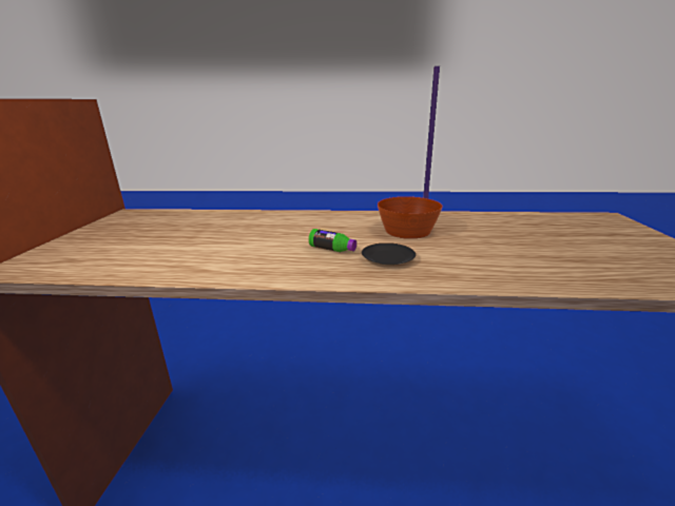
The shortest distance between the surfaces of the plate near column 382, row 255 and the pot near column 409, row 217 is 7.1 cm.
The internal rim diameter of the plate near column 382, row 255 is 12.6 cm.
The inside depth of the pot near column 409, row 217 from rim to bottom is 7.7 cm.
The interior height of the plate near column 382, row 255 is 1.1 cm.
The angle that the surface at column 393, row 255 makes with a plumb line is 89 deg.
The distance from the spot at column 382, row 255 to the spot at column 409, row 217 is 14.5 cm.
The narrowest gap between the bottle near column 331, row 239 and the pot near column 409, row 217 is 14.0 cm.
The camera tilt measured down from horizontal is 23 deg.
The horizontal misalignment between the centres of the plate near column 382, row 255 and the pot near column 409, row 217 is 21.4 cm.
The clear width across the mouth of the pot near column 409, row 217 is 18.2 cm.
